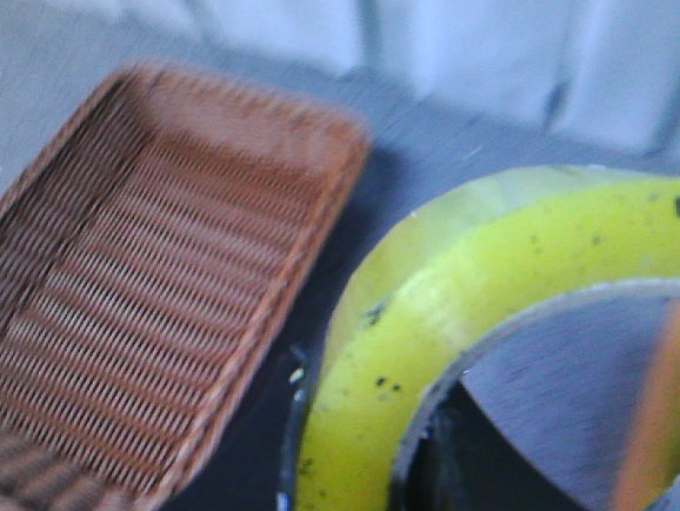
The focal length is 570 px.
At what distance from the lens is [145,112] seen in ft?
1.673

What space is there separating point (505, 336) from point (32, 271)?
18.28 inches

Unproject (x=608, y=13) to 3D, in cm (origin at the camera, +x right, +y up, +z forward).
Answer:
(16.0, 14.4, 34.0)

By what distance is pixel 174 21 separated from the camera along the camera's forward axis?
58.0 centimetres

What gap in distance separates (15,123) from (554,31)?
494 mm

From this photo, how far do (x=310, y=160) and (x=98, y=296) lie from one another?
0.194 meters

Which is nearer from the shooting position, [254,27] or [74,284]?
[74,284]

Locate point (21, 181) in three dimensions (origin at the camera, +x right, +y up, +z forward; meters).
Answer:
(-0.247, 0.057, 0.450)

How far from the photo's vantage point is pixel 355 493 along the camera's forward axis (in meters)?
0.081

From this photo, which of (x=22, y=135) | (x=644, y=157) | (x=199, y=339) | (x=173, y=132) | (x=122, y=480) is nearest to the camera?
(x=122, y=480)

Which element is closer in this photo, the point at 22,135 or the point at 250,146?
the point at 250,146

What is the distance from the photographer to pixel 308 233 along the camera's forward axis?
38.7cm

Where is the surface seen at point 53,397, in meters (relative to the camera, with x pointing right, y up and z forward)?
(-0.200, -0.099, 0.409)

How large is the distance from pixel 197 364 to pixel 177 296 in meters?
0.058

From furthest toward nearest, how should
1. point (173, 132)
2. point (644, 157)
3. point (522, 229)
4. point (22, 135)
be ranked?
point (22, 135) > point (173, 132) > point (644, 157) > point (522, 229)

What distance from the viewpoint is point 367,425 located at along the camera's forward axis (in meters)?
0.078

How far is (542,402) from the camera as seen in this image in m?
0.373

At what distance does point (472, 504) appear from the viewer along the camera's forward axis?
68 millimetres

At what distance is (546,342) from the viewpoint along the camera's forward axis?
0.392 m

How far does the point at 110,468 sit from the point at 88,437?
0.028 metres

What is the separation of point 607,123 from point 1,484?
46.6cm

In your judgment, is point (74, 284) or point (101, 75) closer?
point (74, 284)

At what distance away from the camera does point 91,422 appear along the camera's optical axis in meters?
0.397
